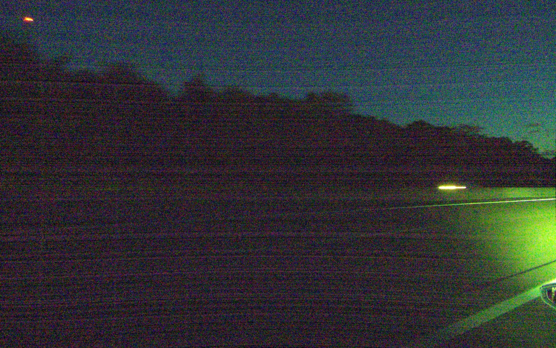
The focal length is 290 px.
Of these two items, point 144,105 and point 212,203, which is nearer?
point 212,203

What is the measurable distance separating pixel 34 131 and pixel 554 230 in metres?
38.4

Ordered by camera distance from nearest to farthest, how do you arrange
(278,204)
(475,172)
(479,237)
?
(479,237)
(278,204)
(475,172)

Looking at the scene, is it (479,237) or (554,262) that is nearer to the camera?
(554,262)

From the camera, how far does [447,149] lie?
65.0 metres

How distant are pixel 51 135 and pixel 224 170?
1685 cm

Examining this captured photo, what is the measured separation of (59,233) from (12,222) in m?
2.52

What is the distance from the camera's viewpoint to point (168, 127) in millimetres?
38431

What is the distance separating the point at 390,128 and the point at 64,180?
197 feet

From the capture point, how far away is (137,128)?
102 ft

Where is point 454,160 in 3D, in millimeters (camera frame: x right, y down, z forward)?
(40300, -3430, 65899)

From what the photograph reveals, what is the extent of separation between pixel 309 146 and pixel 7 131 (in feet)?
102

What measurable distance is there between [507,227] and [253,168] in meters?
31.0

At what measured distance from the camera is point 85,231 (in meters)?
6.76

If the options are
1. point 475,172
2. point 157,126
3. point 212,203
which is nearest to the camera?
point 212,203

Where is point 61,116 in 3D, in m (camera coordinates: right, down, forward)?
(-19.46, -5.13, 25.40)

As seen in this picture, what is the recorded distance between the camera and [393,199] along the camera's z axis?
16.5m

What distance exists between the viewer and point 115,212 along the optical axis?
9298mm

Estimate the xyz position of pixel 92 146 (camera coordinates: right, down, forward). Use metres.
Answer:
(-18.34, -2.73, 27.82)

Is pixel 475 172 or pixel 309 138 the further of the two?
pixel 475 172

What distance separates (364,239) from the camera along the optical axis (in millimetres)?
6775

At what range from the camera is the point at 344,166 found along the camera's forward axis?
1766 inches

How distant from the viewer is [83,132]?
93.1 feet
